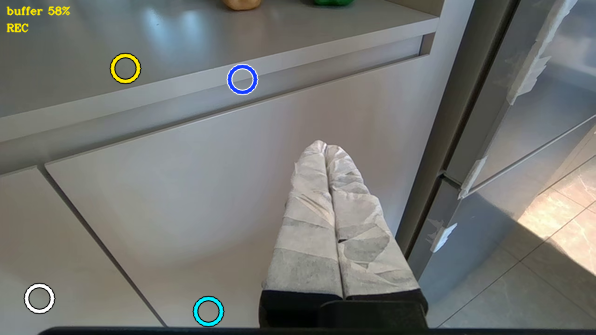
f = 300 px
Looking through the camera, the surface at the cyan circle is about 20.1 inches away.
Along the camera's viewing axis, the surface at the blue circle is 11.4 inches out.
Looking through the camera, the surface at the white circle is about 12.3 inches away.
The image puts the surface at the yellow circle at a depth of 10.2 inches.
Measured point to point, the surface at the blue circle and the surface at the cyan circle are 15.9 inches apart.
